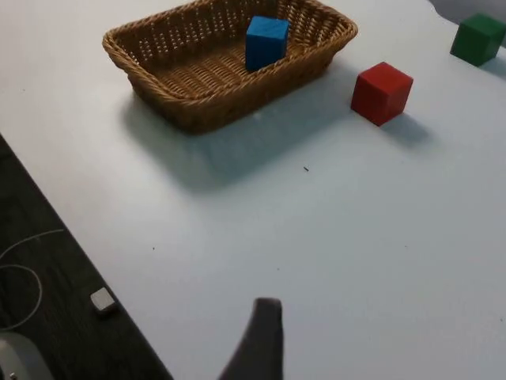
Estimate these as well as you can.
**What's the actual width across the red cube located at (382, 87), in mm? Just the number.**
71

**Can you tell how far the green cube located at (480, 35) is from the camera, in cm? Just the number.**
67.6

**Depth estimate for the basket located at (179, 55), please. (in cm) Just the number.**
67.7

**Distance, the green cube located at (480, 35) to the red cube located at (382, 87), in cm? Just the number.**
21.3

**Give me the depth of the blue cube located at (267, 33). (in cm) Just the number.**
62.4

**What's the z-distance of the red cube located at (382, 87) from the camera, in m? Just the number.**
0.578

